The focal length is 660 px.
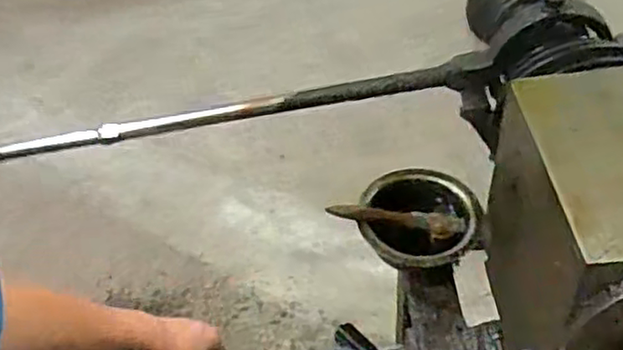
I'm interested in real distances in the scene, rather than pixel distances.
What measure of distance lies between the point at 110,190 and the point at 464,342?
1335mm

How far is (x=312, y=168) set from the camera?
1.81 m

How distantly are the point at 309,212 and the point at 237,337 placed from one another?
15.59 inches

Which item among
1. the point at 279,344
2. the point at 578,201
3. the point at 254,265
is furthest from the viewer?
the point at 254,265

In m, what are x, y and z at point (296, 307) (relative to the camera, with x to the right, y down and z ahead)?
(-0.035, 0.315, 1.564)

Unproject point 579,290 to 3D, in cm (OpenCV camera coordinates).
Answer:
(16.0, 6.9, 39.7)

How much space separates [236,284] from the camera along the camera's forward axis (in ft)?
5.44

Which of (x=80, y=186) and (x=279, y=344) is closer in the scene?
(x=279, y=344)

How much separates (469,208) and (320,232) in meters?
1.00

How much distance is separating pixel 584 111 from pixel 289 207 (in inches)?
53.61

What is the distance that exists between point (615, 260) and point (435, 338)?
0.34 meters

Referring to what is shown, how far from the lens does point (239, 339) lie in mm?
1571

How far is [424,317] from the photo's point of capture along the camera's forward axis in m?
0.71

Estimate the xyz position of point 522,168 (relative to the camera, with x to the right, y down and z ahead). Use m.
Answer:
(0.164, -0.005, 0.520)

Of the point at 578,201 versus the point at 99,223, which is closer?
the point at 578,201

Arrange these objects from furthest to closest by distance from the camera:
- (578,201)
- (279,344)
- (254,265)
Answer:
(254,265) > (279,344) > (578,201)

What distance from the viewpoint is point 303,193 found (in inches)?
71.19

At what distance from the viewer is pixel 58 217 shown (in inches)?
72.60

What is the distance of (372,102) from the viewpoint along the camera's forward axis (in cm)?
175.7

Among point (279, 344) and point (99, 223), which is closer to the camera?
point (279, 344)

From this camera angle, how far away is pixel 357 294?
1631 millimetres

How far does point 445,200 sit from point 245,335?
0.95 m

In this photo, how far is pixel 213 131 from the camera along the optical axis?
6.025 ft
